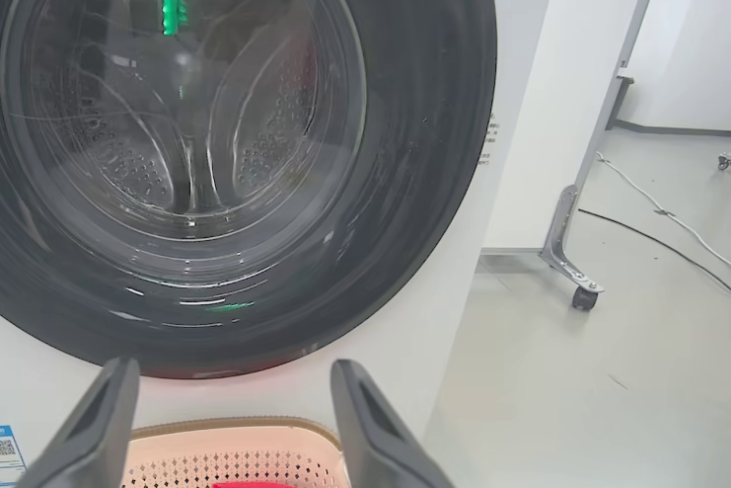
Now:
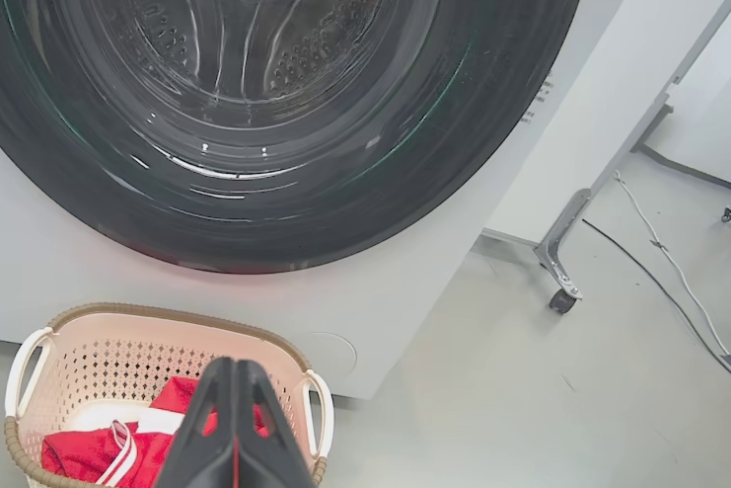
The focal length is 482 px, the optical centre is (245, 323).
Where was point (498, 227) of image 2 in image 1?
[496, 244]
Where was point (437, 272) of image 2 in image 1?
[444, 318]
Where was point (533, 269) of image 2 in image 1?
[544, 273]
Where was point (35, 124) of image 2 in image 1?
[31, 288]
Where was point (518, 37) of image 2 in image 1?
[450, 97]
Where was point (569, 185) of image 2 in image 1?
[553, 185]
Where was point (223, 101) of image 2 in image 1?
[201, 218]
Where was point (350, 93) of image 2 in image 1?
[311, 182]
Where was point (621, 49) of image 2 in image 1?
[559, 53]
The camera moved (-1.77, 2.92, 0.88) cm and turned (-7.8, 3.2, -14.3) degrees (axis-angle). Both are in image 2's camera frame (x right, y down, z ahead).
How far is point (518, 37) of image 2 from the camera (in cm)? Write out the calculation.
Match in image 1: (450, 97)
Lens distortion: too large to triangulate
Estimated depth ≈ 34.8 cm
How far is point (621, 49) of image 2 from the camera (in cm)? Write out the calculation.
Match in image 1: (559, 53)
Lens distortion: too large to triangulate
Estimated depth ≈ 86.1 cm
